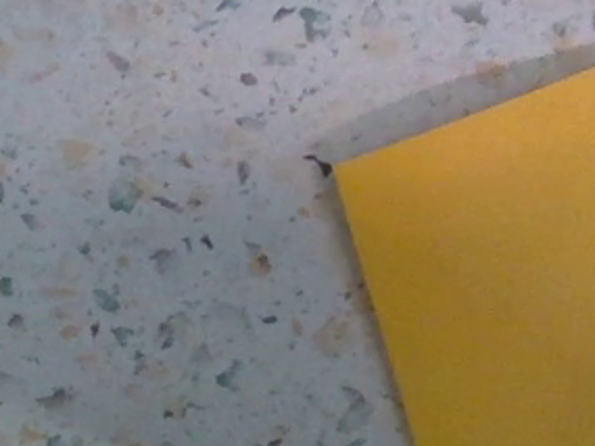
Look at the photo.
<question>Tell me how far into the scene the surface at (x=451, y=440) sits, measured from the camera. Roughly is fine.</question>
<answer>4 in</answer>
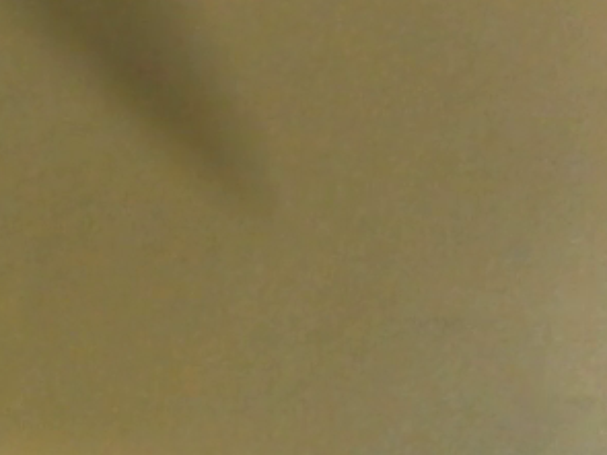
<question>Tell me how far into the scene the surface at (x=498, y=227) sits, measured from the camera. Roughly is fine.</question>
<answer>4 in</answer>
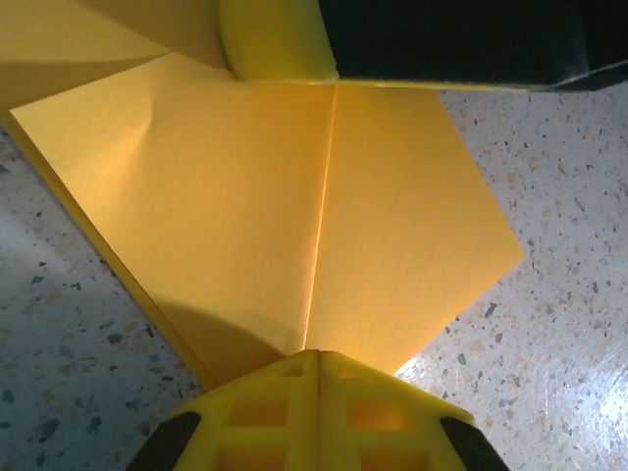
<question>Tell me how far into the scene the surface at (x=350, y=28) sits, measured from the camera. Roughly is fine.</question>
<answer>2 in</answer>
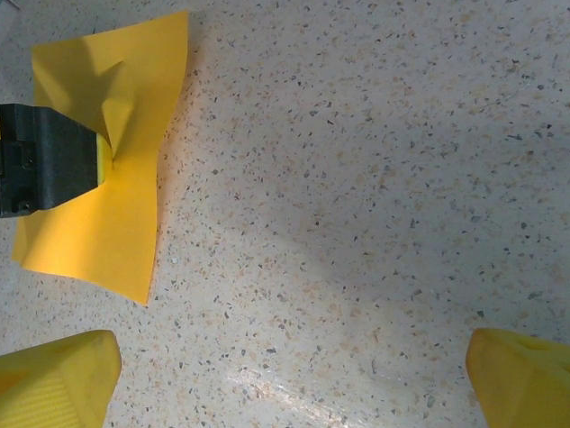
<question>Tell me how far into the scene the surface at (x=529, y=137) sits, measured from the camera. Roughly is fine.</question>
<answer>6 in</answer>
